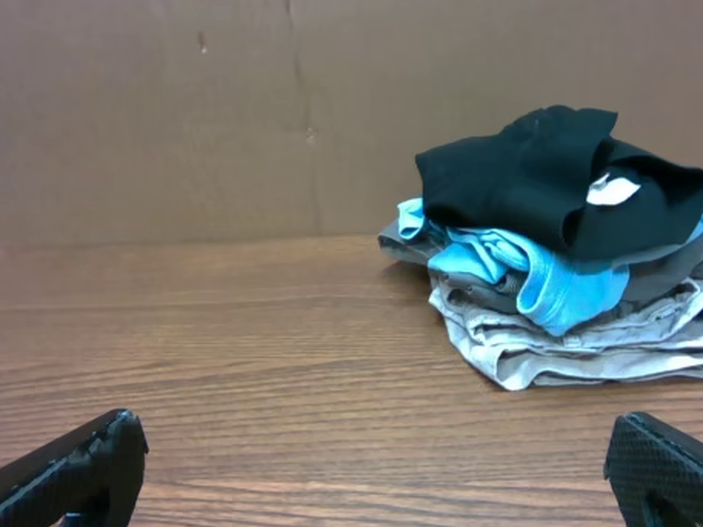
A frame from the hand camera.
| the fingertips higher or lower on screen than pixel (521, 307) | Lower |
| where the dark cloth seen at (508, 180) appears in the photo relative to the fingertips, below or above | Above |
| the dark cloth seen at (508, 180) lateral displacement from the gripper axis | Right by 98 mm |
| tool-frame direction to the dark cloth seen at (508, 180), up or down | Down |
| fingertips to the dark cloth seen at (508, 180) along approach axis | 296 mm |
